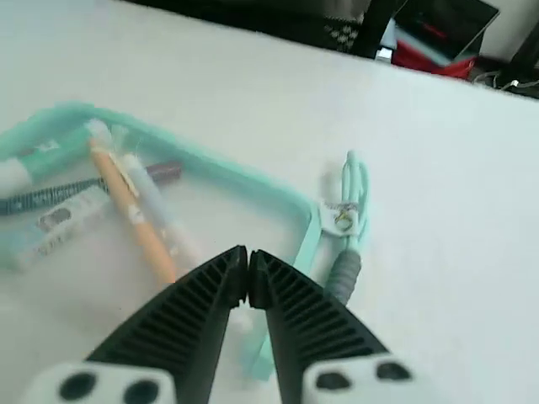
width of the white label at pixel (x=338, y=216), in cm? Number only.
2.6
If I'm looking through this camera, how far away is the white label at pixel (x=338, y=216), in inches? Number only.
11.0
